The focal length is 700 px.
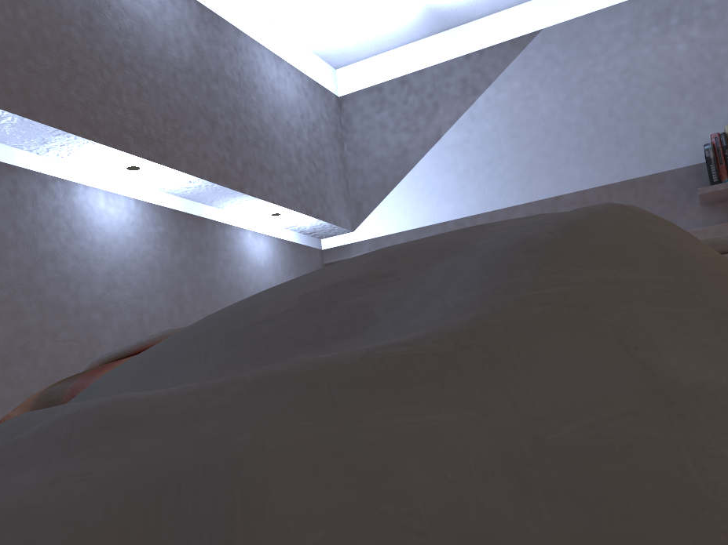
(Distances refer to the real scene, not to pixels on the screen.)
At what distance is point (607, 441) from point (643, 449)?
0.01 m

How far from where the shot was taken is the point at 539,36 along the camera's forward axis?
3639 millimetres

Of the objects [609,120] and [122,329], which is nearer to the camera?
[122,329]

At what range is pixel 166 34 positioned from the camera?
2.84m

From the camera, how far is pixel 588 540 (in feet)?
0.70

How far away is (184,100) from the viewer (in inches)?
113

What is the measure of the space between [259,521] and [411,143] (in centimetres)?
380

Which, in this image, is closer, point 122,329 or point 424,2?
point 122,329

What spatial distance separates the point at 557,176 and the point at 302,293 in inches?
130

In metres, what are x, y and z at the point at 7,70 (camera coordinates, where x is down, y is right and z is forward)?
(-0.61, -1.08, 2.13)

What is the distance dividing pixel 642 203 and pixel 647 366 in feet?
10.8

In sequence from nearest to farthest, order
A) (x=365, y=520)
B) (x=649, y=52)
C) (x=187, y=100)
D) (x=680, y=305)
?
(x=365, y=520), (x=680, y=305), (x=187, y=100), (x=649, y=52)

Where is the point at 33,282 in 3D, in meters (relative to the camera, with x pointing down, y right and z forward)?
(0.03, -1.10, 2.33)

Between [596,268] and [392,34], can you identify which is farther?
[392,34]

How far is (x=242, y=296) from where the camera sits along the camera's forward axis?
3.33m

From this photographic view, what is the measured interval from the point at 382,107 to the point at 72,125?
2069mm

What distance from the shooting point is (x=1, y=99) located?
210cm

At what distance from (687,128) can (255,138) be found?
6.65 ft

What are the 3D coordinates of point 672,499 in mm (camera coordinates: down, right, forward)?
(75, 101, 226)

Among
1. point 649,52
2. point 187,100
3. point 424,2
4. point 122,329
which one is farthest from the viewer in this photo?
point 424,2

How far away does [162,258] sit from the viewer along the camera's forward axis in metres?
2.90

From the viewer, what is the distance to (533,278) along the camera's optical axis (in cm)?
31

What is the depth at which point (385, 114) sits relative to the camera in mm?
4018
